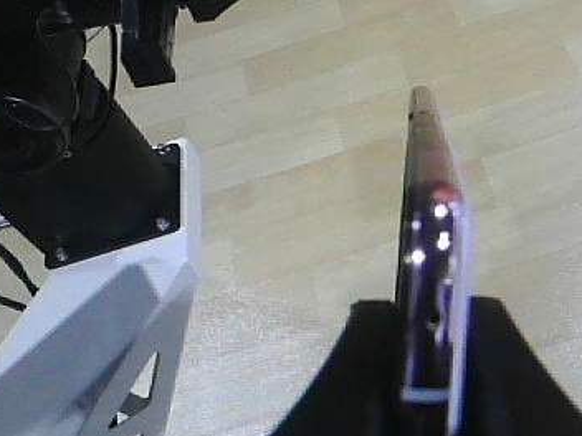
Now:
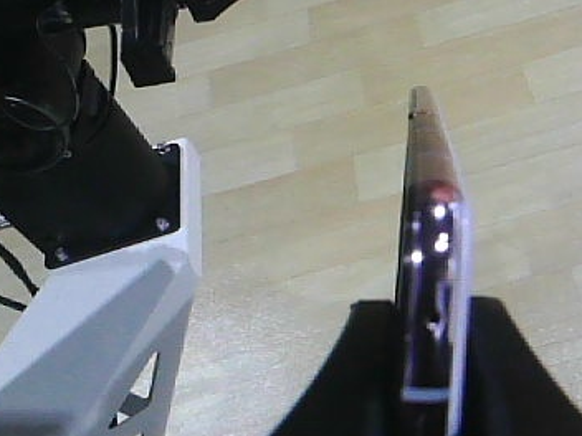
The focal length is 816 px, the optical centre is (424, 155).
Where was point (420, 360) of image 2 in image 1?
moved
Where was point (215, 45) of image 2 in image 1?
[247, 33]
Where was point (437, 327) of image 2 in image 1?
moved
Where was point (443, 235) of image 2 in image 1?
moved
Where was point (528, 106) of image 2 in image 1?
[572, 77]
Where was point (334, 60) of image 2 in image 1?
[370, 42]
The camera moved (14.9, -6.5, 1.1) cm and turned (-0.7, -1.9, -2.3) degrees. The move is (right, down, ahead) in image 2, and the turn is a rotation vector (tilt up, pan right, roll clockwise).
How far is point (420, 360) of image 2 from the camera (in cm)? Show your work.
Same point in image 1: it moved, so can't triangulate
Depth by eye ≈ 9.5 cm
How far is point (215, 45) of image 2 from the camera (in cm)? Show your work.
Same point in image 1: (247, 33)
Lens distortion: small
Corrected for the turn = (247, 33) rotated by (0.7, 1.9, 2.3) degrees = (280, 17)
Disparity in x = 280 - 215 = 65 px
Pixels from centre = 280 - 424 = -144 px
Depth = (focal length · move right - pixels from centre · move ahead) / disparity = (816 · 14.9 - (-144) · 1.1) / 65 = (12158.4 - (-158.4)) / 65 = 12316.8 / 65 = 189.5 cm
